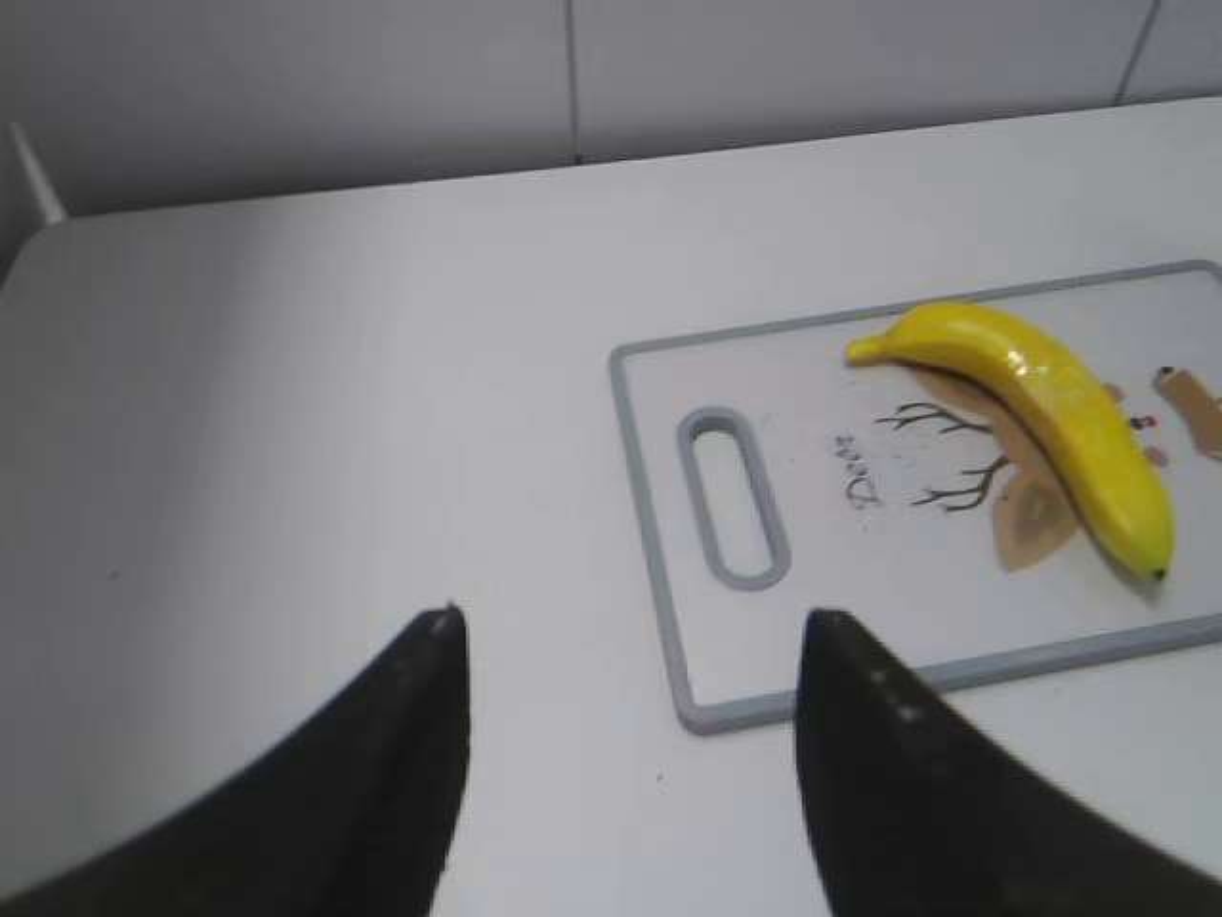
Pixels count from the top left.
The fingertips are 272 millimetres off the table.
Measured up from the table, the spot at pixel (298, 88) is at 66 millimetres.
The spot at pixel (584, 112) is 30 millimetres above the table.
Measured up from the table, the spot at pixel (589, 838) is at 0 millimetres.
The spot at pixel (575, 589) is 0 millimetres above the table.
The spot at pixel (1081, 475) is 27 millimetres above the table.
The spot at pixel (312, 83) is 68 millimetres above the table.
